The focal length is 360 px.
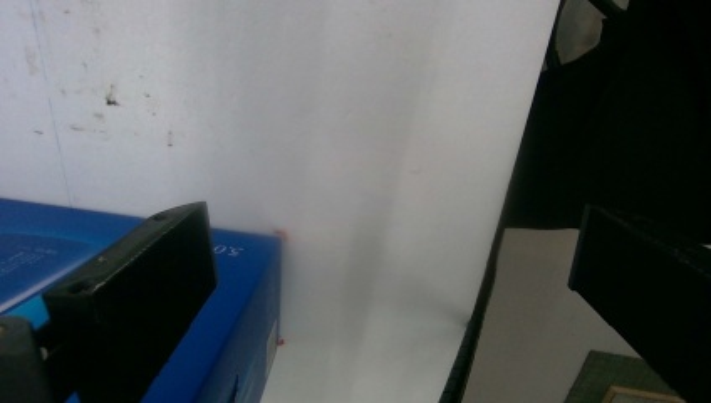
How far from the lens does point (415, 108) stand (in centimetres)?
21.6

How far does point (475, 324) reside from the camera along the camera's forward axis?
253 mm

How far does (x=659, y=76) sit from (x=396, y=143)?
10.49 inches

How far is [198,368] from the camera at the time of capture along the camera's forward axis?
14.4cm

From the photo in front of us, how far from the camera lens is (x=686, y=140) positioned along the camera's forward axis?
0.31 metres

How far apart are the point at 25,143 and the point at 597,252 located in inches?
12.46

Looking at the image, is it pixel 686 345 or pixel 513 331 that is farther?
pixel 513 331

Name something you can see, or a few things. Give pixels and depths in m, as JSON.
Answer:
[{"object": "blue box", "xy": [243, 309], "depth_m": 0.180}, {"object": "sheet", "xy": [336, 126], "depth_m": 0.222}]

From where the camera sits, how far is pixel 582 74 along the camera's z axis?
0.34 metres

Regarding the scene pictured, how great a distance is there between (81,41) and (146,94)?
1.79 inches

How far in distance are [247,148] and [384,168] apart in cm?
8.8

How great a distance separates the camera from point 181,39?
0.21 metres

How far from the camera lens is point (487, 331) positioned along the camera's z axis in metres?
0.99

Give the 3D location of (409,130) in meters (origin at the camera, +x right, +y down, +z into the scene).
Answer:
(0.034, -0.043, 0.220)

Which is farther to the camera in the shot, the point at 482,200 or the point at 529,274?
the point at 529,274

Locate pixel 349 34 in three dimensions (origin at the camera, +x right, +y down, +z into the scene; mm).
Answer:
(-2, -94, 204)

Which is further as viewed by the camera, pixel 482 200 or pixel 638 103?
pixel 638 103

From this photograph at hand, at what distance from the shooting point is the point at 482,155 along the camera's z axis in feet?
0.73
